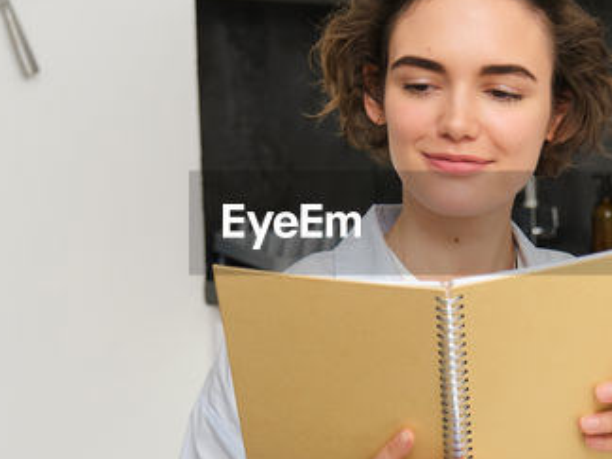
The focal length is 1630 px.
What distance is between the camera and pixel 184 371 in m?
2.80

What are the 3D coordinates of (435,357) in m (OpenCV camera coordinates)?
(0.07, 0.07, 0.93)

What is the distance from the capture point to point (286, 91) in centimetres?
338

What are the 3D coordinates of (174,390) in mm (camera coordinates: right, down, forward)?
(-213, 267, 2785)

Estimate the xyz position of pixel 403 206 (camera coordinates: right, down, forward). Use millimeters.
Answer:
(81, -19, 1356)

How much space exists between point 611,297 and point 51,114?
5.95 ft

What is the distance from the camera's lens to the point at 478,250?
132 centimetres

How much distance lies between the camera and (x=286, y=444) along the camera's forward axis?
3.41 ft

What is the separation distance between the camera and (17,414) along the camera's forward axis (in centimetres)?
261

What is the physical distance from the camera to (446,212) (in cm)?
128

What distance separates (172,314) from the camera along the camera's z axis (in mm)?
2791

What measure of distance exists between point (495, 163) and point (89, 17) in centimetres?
156

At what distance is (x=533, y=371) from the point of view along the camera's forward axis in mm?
940

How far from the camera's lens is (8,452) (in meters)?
2.60

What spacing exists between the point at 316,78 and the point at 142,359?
34.7 inches

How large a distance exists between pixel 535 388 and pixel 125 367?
6.04ft

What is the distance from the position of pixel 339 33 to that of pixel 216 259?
5.54ft

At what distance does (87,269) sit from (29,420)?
10.0 inches
